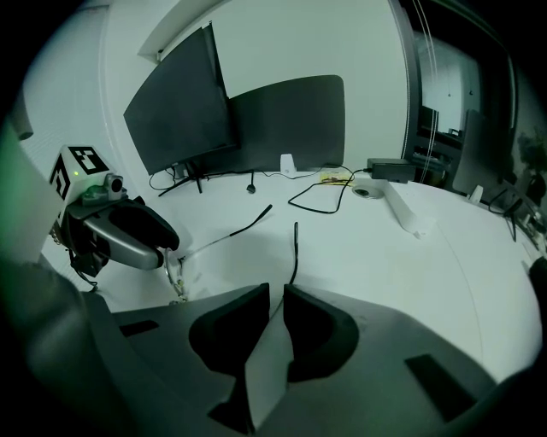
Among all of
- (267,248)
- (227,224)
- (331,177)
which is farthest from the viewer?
(331,177)

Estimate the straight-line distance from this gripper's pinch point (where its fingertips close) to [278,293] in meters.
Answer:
0.019

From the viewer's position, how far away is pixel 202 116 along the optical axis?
268 mm

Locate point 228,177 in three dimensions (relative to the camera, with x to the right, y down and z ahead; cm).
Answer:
(-17.6, -15.7, 45.3)

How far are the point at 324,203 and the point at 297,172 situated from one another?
0.624ft

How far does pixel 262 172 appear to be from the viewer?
423 mm

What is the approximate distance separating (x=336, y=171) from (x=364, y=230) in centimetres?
23.8

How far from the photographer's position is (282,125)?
1.006ft

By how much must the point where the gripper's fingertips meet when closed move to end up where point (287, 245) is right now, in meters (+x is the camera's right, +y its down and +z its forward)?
(0.021, -0.021, 0.052)

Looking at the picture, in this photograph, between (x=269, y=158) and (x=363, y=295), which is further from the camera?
(x=269, y=158)

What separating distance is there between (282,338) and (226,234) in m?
0.157

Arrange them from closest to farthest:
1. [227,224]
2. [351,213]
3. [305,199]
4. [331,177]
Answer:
1. [351,213]
2. [227,224]
3. [305,199]
4. [331,177]

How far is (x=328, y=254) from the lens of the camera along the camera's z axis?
137mm

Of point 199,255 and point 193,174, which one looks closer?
point 199,255

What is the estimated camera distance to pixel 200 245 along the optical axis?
18.2 cm

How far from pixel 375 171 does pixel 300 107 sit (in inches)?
9.39

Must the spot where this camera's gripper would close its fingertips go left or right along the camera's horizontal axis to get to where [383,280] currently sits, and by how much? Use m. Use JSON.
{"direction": "right", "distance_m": 0.113}

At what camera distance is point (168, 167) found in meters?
0.429

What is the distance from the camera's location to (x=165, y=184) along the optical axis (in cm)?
57.3

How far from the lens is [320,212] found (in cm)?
20.3

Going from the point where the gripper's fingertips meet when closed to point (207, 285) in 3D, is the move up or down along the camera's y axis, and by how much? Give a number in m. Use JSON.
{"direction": "down", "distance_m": 0.021}

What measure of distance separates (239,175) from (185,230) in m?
0.296

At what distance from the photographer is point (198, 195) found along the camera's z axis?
1.189 ft

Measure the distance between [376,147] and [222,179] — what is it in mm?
498

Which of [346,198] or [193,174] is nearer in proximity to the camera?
[346,198]

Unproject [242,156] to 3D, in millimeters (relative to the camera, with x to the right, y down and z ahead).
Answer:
(-117, -220, 416)

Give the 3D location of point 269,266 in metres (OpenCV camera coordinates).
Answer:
(-0.007, 0.052, 0.137)
